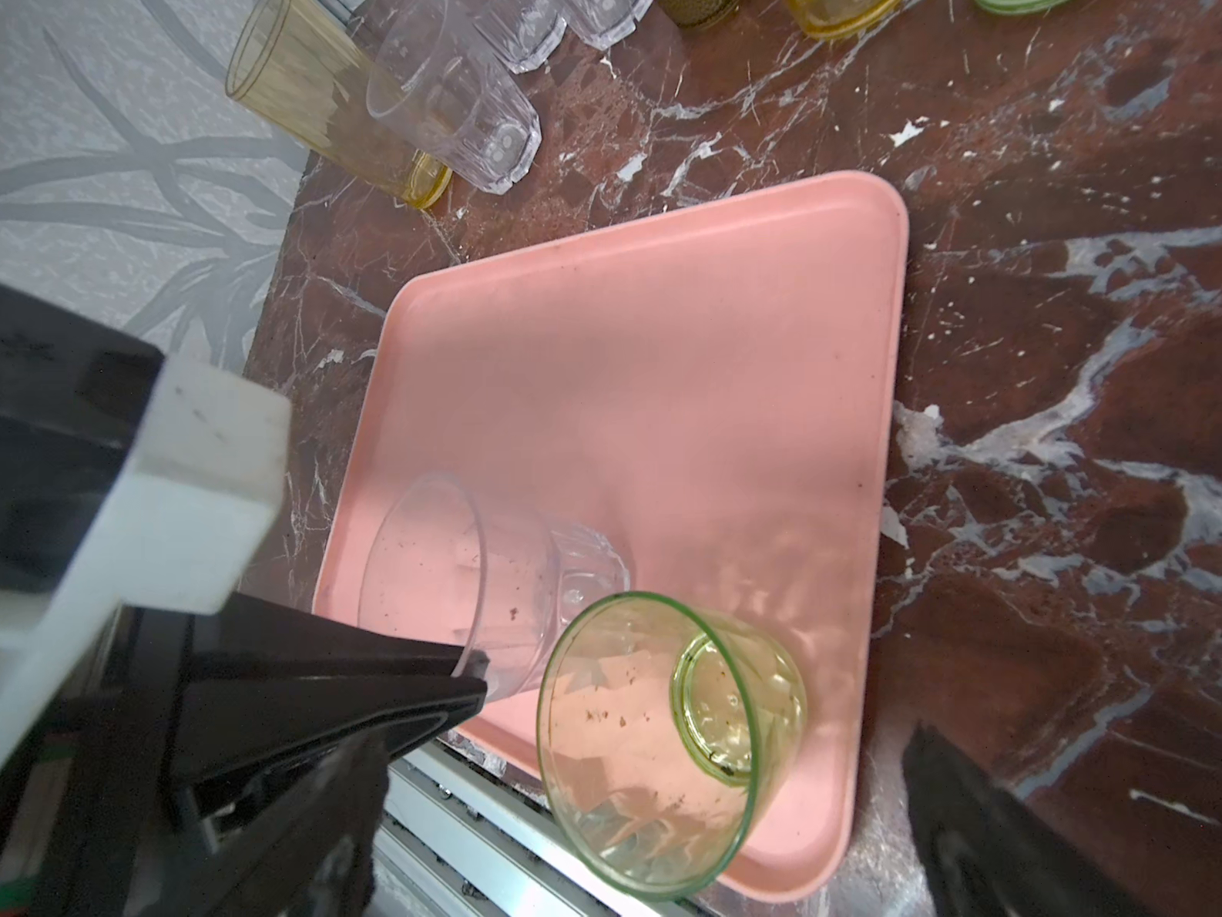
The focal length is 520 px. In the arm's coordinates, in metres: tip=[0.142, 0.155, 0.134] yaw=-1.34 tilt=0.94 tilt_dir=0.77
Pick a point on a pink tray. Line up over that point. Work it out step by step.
Pink tray: at (640, 353)
Spot straight below the gripper: (743, 718)
Error right in the picture ~ -0.081 m
Error up in the picture ~ 0.154 m
Picture right, in the arm's axes = (cos(yaw), sin(yaw)) = (cos(-1.34), sin(-1.34)) = (0.229, -0.973)
Picture up, in the arm's axes = (-sin(yaw), cos(yaw)) = (0.973, 0.229)
Move = error right * picture right + error up * picture up = -0.081 * (0.229, -0.973) + 0.154 * (0.973, 0.229) = (0.131, 0.114) m
Goal = tip + move = (0.142, 0.155) + (0.131, 0.114) = (0.273, 0.269) m
Distance to move = sqrt(0.131**2 + 0.114**2) = 0.174 m
Already lined up (within 0.02 m)? 0.174 >= 0.02, so no
